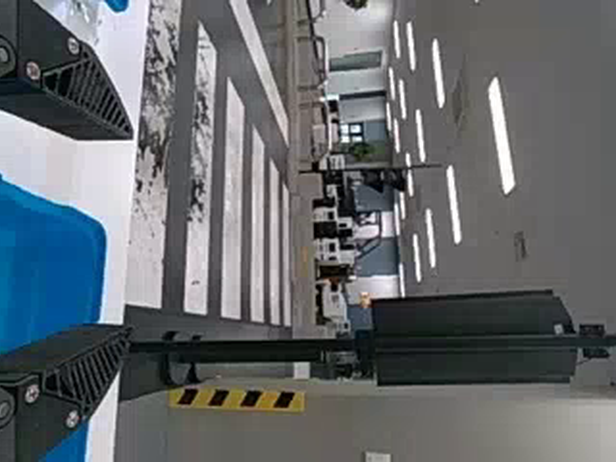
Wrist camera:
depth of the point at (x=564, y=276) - 3.40 metres
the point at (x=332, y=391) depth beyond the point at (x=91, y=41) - 1.77 metres
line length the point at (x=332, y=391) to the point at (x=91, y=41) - 2.19 metres
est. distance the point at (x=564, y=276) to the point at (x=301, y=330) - 4.28 metres
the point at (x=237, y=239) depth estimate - 3.94 metres
